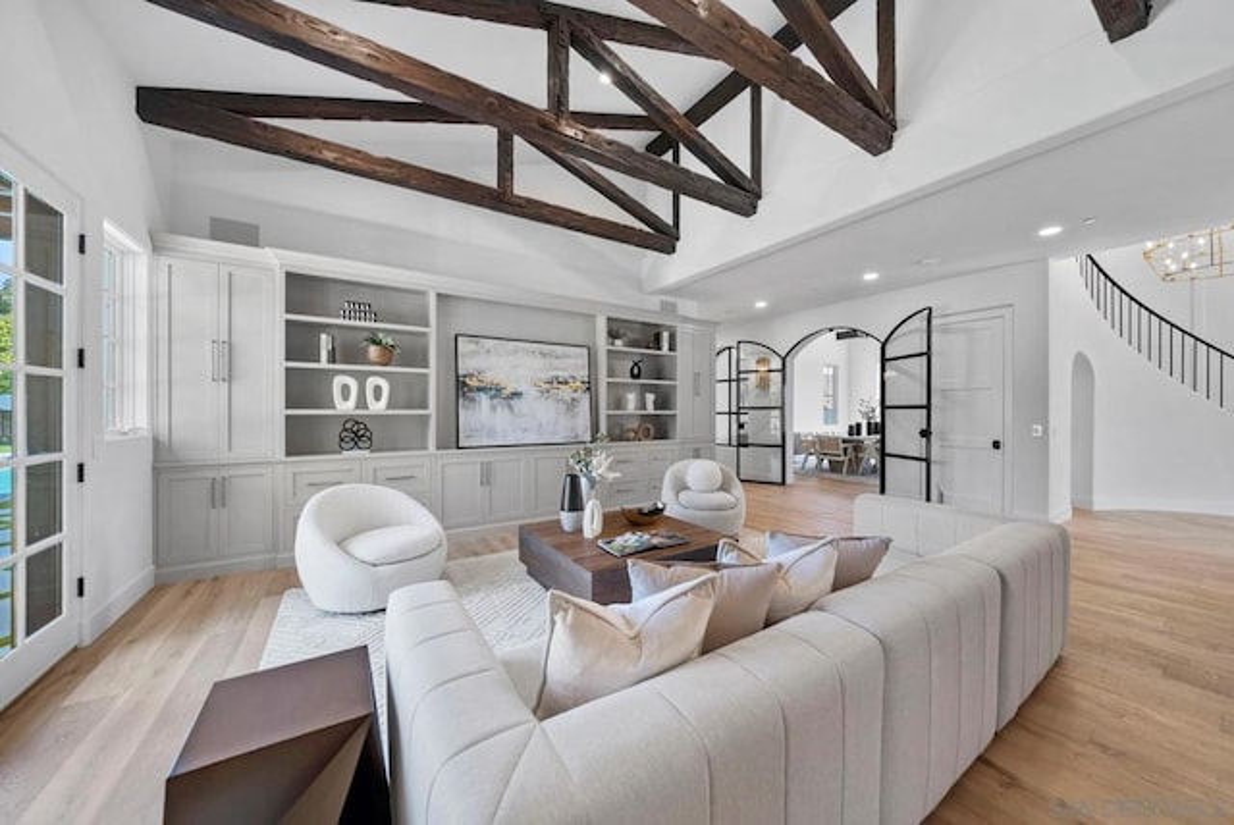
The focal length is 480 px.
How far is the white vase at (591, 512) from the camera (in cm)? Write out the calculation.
Endpoints: (595, 491), (591, 540)
True size ≈ 31.2 cm
Size in pixels = √((595 − 591)² + (540 − 491)²) = 49 px
Distance from the camera = focal length × true size ÷ size in pixels = 480 × 31.2 ÷ 49 = 305.6 cm
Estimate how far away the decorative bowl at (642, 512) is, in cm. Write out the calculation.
Endpoints: (621, 514), (664, 506)
True size ≈ 31.2 cm
Size in pixels = √((664 − 621)² + (514 − 506)²) = 44 px
Distance from the camera = focal length × true size ÷ size in pixels = 480 × 31.2 ÷ 44 = 340.4 cm
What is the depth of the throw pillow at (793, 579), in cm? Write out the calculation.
Endpoints: (717, 562), (837, 562)
True size ≈ 36.8 cm
Size in pixels = 837 − 717 = 120 px
Distance from the camera = focal length × true size ÷ size in pixels = 480 × 36.8 ÷ 120 = 147.2 cm
